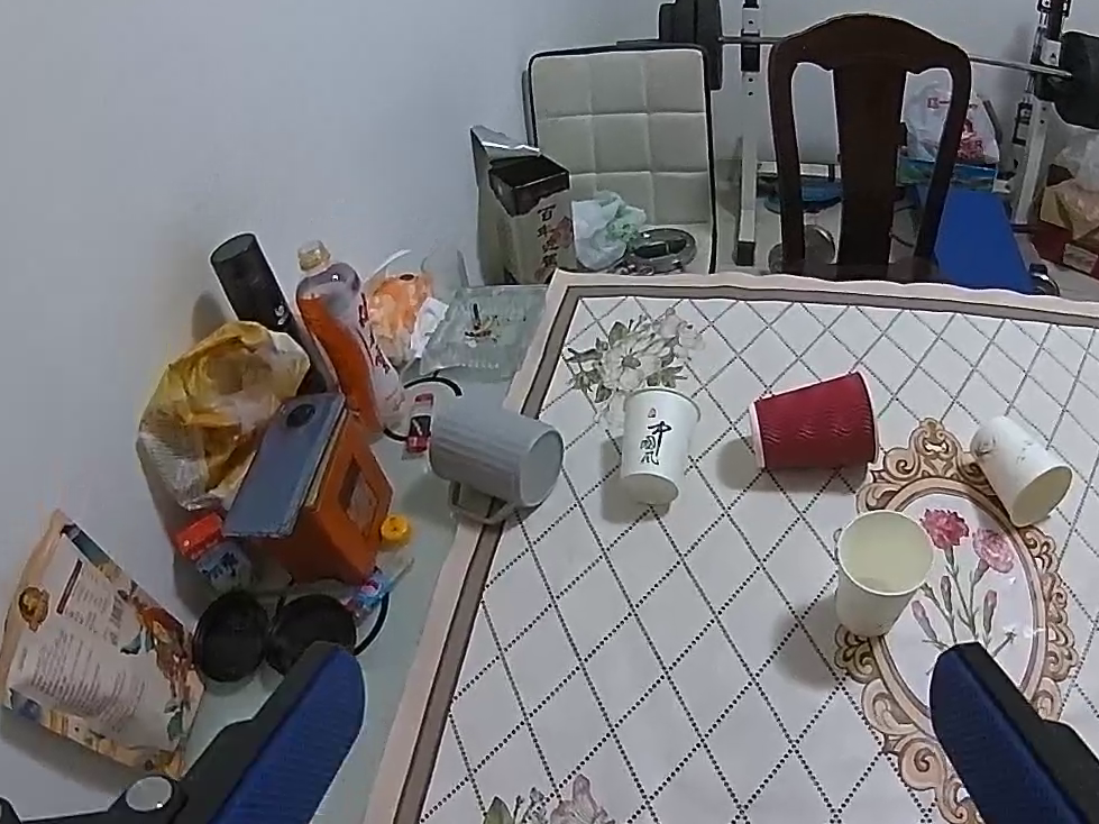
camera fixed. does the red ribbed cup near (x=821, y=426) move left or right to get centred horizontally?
Left.
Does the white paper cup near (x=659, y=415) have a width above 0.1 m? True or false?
False.
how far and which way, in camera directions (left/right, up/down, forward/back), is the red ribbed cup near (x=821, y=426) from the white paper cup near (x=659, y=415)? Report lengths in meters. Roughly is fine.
Right: 0.14 m, down: 0.01 m, back: 0.03 m.
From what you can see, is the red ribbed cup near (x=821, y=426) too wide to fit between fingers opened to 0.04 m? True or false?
True.
